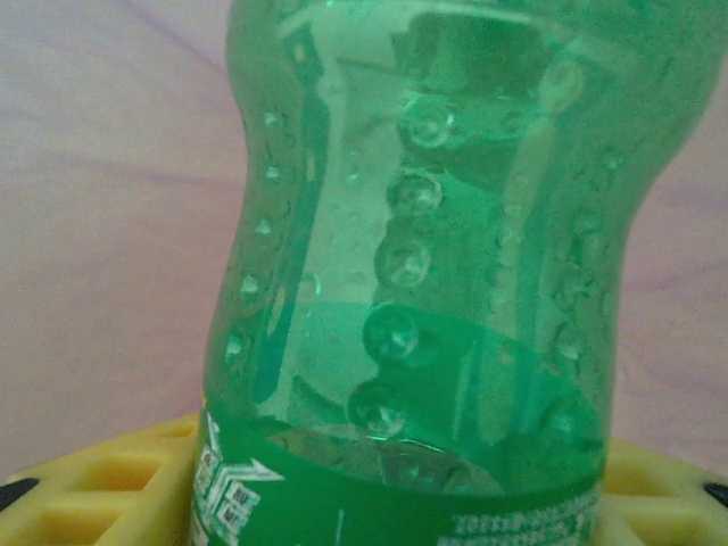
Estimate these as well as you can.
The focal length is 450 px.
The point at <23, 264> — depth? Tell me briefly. I'd estimate 4.9 inches.
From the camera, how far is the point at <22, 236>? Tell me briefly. 4.8 inches or so.
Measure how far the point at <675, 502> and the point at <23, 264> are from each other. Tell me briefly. approx 6.2 inches
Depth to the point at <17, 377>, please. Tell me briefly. Roughly 5.2 inches from the viewpoint.
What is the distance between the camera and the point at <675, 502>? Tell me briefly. Maybe 2.3 inches.
